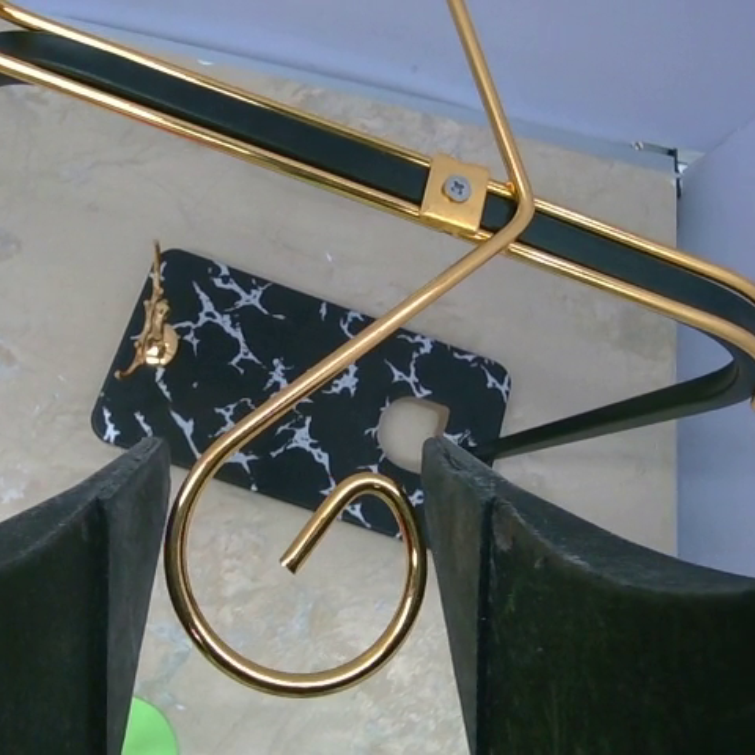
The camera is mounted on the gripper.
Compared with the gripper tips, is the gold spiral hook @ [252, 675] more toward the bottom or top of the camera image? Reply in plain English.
The gold spiral hook @ [252, 675] is nearer the bottom of the camera image than the gripper tips.
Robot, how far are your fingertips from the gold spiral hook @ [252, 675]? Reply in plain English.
The gold spiral hook @ [252, 675] is 5.1 cm away.
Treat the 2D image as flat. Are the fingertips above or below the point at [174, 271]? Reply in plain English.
In the 2D image, the fingertips are below the point at [174, 271].
